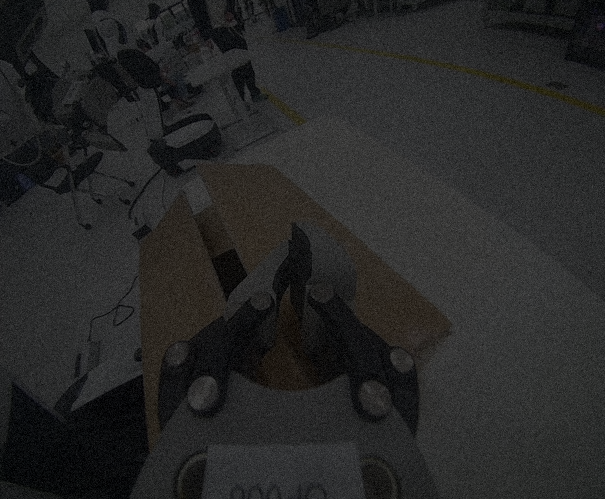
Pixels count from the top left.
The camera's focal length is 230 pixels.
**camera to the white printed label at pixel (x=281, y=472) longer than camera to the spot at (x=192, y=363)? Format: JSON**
{"result": false}

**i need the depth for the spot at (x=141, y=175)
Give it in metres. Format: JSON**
{"result_m": 2.4}

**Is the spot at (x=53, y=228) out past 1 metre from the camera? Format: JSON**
{"result": true}

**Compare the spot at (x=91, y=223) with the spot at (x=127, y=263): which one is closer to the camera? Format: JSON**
{"result": "spot at (x=127, y=263)"}

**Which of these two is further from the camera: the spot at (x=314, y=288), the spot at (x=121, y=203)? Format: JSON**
{"result": "spot at (x=121, y=203)"}

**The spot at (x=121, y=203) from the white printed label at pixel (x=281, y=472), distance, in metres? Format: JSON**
{"result_m": 2.7}

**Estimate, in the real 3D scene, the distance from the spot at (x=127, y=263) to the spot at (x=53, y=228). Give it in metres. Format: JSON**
{"result_m": 1.6}

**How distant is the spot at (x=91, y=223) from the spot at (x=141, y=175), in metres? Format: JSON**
{"result_m": 0.7}

